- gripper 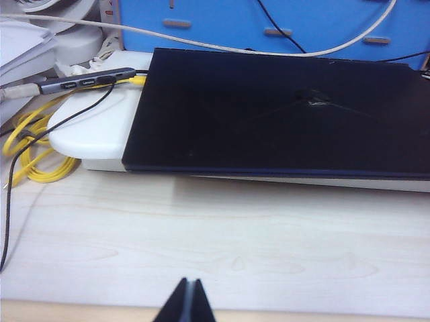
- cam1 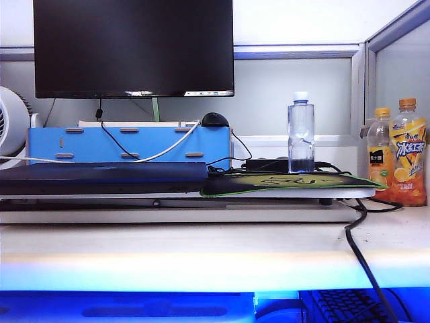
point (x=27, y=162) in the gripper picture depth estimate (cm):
30.0
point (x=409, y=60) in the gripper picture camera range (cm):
46.8
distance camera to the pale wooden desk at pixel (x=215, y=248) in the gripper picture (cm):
25.3
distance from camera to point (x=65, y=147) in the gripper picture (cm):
26.5
